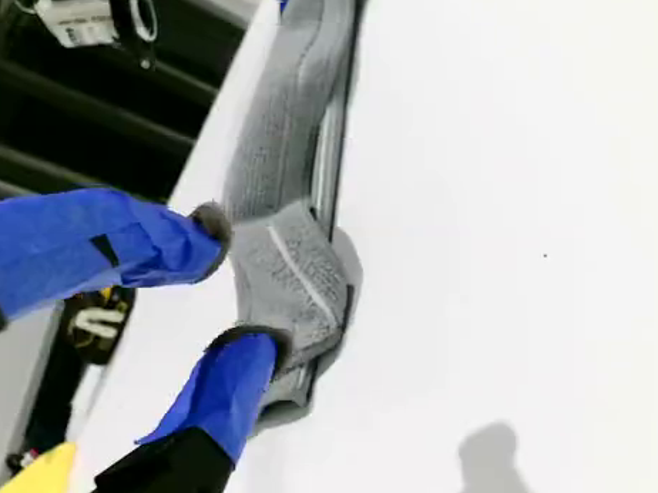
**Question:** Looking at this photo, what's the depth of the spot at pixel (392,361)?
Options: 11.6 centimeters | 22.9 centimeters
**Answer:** 22.9 centimeters

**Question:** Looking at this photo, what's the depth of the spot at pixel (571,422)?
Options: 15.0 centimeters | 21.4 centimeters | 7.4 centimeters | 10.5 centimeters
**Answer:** 15.0 centimeters

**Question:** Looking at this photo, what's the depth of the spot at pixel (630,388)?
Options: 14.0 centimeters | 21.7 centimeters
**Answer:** 14.0 centimeters

